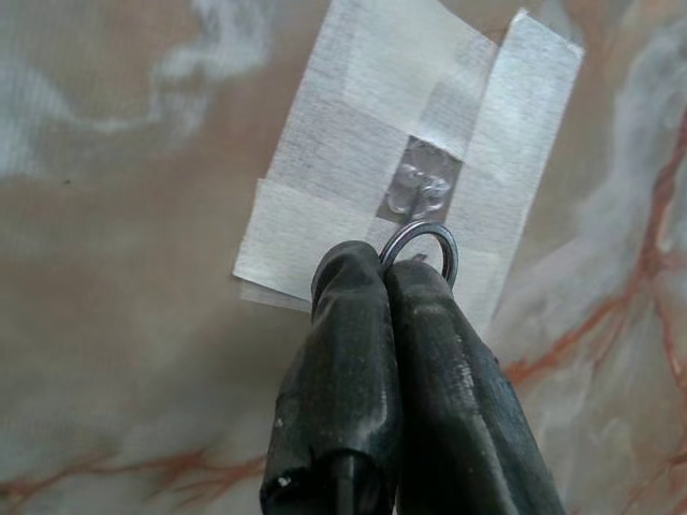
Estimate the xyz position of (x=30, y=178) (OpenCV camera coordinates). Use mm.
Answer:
(-69, -16, 94)

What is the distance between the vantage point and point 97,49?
0.094m

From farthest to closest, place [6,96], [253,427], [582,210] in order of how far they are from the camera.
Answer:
[582,210], [253,427], [6,96]

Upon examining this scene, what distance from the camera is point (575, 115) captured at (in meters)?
0.149

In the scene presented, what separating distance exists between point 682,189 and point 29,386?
247 mm

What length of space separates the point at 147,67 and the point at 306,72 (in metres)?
0.037

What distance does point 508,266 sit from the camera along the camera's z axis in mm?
158

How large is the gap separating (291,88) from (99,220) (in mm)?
57

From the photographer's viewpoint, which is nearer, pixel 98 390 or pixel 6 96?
pixel 6 96

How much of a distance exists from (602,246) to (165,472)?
0.182 metres

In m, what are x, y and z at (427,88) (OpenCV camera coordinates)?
(0.024, -0.047, 0.123)

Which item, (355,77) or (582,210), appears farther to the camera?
(582,210)

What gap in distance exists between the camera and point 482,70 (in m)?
0.129

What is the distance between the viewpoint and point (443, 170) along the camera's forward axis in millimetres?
134

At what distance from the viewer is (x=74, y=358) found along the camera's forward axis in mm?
108

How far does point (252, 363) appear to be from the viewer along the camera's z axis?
5.09 inches

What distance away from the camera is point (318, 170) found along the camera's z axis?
11.8 cm

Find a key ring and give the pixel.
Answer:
(420, 246)
